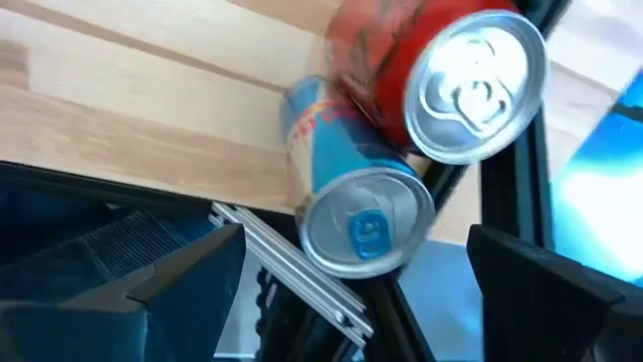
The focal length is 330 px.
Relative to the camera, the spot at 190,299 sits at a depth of 7 cm.
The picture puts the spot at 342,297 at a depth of 23 cm.
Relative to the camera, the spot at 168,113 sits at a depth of 22 cm.
